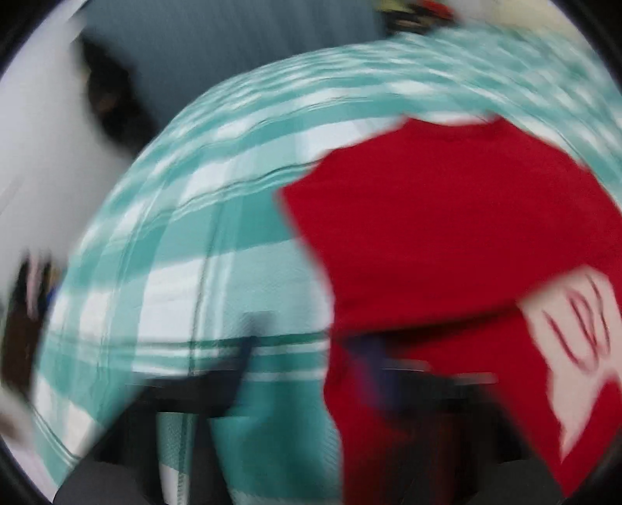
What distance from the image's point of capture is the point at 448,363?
85 mm

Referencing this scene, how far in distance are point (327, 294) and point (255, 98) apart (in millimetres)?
537

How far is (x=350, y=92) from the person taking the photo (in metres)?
0.331

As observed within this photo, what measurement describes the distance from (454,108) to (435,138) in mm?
127

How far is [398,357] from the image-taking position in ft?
0.308

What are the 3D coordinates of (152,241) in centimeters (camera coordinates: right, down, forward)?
(-17.1, -1.7, 22.4)

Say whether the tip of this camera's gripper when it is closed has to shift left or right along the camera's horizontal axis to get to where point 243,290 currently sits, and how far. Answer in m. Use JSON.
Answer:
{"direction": "left", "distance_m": 0.042}

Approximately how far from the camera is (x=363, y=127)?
0.780ft

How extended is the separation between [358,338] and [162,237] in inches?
8.63

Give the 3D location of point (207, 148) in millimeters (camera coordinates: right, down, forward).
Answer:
(-165, -178, 337)

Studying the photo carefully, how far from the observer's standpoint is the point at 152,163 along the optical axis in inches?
16.39

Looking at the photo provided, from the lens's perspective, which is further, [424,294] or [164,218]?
[164,218]

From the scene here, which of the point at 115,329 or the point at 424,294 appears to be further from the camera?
the point at 115,329

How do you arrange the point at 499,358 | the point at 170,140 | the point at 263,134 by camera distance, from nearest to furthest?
the point at 499,358 < the point at 263,134 < the point at 170,140

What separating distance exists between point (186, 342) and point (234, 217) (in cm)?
11.1

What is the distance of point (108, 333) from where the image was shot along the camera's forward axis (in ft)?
0.562

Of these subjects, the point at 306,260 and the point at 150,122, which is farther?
the point at 150,122

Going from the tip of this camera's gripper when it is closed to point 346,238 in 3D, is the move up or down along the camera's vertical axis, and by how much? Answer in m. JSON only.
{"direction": "up", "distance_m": 0.046}

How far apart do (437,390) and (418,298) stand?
0.051 m

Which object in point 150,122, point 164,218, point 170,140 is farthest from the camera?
point 150,122

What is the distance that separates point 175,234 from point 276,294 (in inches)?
5.63

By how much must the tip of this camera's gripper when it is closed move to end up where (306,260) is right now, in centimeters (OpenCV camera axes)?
(-0.1, -3.3, 2.0)

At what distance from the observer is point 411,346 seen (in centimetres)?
9.5

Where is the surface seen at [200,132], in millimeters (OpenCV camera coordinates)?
(-230, -264, 421)

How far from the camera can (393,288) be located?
0.117 meters

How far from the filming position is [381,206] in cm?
15.4

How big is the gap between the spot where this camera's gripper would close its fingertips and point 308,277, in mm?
25
